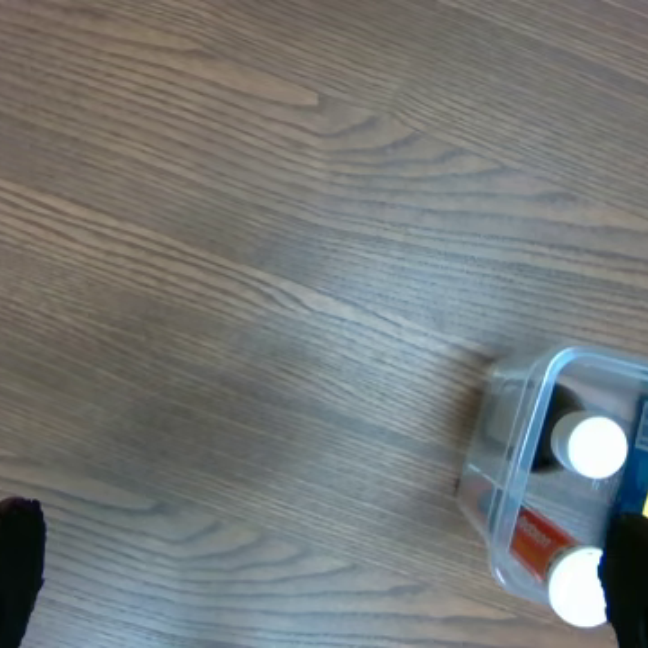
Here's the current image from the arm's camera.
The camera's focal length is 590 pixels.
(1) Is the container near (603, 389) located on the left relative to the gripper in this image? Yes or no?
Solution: no
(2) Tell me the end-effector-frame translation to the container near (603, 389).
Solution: Measured from the fingertips in the gripper's own frame, the container near (603, 389) lies 193 mm to the right, 142 mm down and 268 mm forward.
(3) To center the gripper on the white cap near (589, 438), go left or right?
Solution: Going by the photo, right.
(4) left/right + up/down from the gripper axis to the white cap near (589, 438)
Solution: Shift 127 mm to the right and 97 mm down.
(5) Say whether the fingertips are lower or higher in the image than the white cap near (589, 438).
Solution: The fingertips are lower in the image.
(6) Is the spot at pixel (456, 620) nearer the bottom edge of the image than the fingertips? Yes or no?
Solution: Yes.
